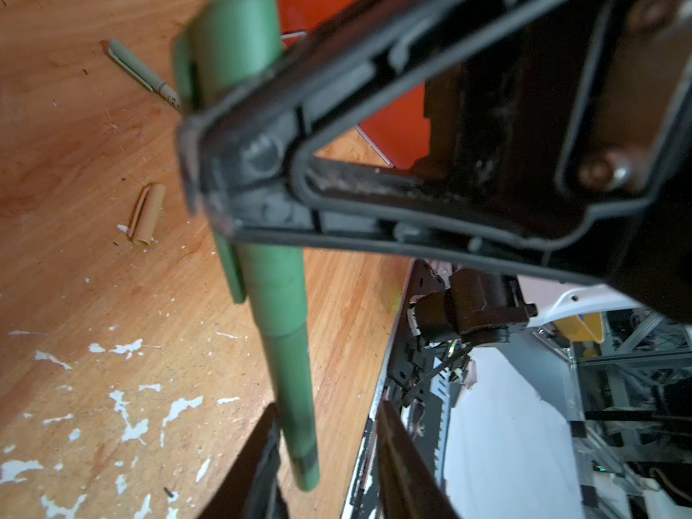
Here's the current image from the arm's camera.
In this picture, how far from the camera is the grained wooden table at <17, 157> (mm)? Roughly 208 millimeters.
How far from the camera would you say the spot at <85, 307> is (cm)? Roughly 20.8 centimeters.
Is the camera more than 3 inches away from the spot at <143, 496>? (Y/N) Y.
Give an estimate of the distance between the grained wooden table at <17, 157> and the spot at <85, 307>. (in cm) Roughly 12.4 centimeters.
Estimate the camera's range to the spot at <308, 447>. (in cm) Roughly 9.4 centimeters.
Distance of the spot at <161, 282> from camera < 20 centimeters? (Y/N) N.
